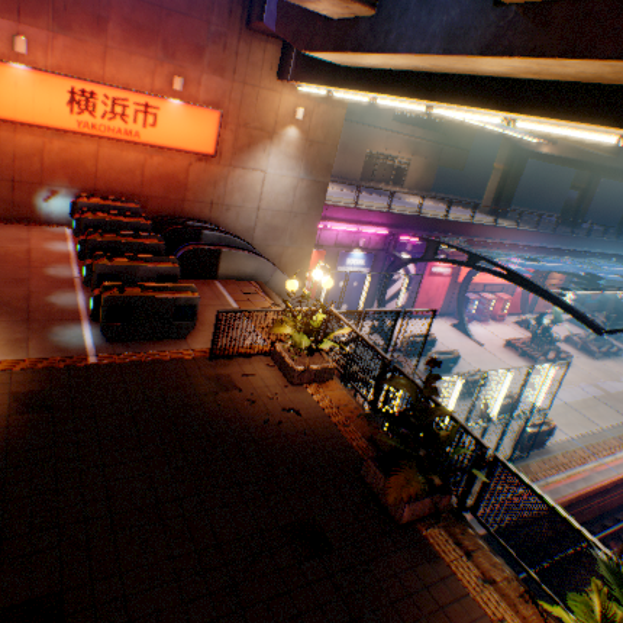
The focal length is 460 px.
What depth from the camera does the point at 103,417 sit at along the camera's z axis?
7.81 m

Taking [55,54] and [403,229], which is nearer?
[55,54]

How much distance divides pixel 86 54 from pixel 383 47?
9.68 meters

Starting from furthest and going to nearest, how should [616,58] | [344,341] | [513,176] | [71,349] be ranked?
1. [513,176]
2. [344,341]
3. [71,349]
4. [616,58]

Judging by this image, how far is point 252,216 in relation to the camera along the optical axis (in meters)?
18.6

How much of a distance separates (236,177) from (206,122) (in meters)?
2.36

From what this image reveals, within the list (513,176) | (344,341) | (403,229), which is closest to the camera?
(344,341)

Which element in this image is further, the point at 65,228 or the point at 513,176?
the point at 513,176

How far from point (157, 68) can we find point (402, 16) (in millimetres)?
9281

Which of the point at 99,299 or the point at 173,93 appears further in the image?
the point at 173,93

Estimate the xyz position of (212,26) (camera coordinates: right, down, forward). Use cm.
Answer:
(-329, -949, 1475)

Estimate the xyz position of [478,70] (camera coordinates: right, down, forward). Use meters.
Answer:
(3.13, -4.52, 8.25)

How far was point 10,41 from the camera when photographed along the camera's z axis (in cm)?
1267

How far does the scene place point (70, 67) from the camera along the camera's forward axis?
13.6 meters

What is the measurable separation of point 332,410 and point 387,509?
2.48 metres

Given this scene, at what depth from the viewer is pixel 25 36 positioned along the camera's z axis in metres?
12.8

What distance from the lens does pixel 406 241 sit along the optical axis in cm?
2765

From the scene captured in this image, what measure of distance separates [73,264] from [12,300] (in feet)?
8.78

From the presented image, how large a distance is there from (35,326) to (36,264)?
11.4 ft

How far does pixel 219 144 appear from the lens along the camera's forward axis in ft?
54.6

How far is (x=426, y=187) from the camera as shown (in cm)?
5477

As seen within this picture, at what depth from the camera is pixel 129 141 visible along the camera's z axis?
15076mm

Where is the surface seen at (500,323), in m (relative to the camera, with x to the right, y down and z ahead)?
(14.58, 0.81, 35.55)
